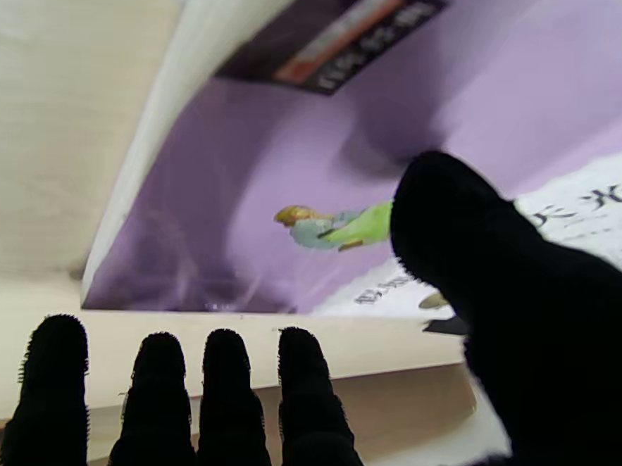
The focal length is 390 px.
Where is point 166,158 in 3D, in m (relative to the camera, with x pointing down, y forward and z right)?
(-0.019, 0.094, -0.037)

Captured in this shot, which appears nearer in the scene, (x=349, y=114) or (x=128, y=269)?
(x=349, y=114)

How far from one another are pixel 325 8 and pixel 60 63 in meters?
0.051

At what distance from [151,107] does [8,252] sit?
80mm

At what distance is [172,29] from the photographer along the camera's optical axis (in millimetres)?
67

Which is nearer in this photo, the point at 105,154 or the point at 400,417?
the point at 105,154

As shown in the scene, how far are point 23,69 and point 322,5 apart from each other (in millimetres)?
58

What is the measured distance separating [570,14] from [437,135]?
34 millimetres

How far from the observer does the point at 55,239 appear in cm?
11.4

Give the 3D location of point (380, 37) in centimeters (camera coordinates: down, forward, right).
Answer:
(-3.8, 7.8, 1.3)

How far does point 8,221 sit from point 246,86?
82 mm

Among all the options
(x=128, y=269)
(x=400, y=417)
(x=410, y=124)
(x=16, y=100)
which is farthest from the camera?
(x=400, y=417)

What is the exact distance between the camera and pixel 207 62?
0.242 ft

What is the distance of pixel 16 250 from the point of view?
0.114 m

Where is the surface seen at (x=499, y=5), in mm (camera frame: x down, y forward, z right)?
(-43, 78, 35)

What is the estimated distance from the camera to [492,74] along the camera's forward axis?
0.093 metres

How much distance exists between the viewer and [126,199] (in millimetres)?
104

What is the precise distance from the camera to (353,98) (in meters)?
0.090

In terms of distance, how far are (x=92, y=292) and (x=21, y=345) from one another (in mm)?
83

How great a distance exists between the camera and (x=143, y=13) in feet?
0.210

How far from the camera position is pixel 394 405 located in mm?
581

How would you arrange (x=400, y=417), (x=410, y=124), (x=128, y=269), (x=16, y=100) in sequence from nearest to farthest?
(x=16, y=100)
(x=410, y=124)
(x=128, y=269)
(x=400, y=417)

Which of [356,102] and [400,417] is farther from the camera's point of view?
[400,417]
